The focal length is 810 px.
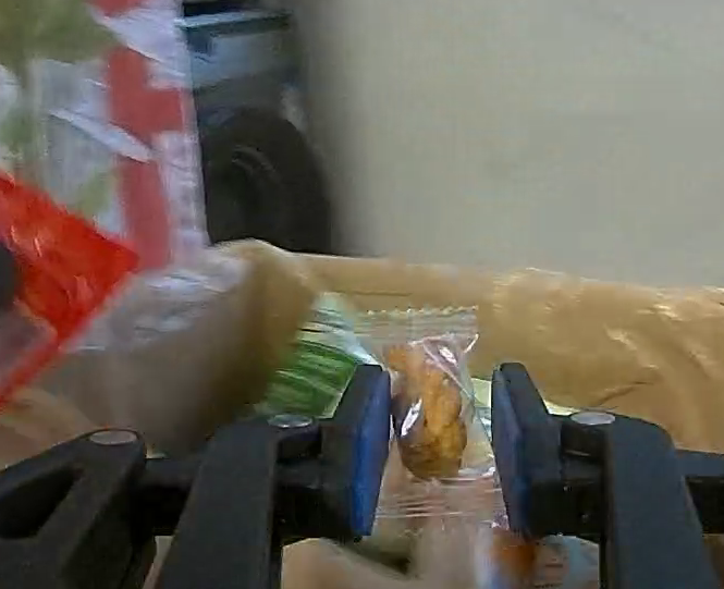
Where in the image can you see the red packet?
(39, 278)

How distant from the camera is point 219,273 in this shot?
42.0cm

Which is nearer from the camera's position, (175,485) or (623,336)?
(175,485)

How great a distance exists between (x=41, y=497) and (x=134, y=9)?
30.68 inches

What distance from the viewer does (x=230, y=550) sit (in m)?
0.071

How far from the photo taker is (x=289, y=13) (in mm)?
1462

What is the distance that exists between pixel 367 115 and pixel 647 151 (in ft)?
1.691

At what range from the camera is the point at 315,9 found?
1.462 m

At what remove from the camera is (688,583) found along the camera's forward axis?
0.205 feet

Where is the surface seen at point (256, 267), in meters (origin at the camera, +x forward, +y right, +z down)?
(0.434, -0.057, -0.014)

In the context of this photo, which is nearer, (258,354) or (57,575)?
(57,575)

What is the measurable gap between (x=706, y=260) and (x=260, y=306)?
42.31 inches

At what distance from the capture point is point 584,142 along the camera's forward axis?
132.2 cm

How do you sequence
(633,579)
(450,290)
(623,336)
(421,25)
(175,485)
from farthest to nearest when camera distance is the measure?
(421,25) > (450,290) > (623,336) > (175,485) > (633,579)

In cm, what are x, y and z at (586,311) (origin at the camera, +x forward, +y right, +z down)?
(34.3, 9.6, 0.9)

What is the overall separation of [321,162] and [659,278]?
0.665 m

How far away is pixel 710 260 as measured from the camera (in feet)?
4.241

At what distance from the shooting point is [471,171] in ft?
4.683
